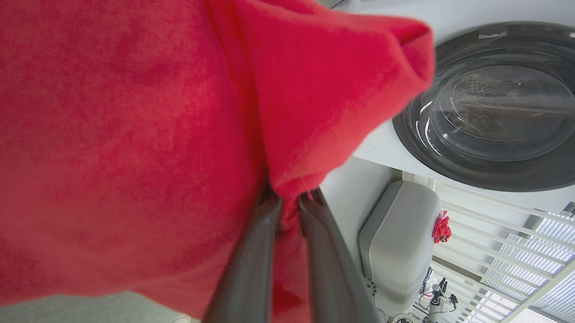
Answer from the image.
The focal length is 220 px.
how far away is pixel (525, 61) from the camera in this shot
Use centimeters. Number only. 41.2
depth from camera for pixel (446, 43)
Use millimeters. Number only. 475
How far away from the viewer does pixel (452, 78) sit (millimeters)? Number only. 514
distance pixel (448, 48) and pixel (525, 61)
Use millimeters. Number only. 144
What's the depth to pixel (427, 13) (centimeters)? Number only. 45.4
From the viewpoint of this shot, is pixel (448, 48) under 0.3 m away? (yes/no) no
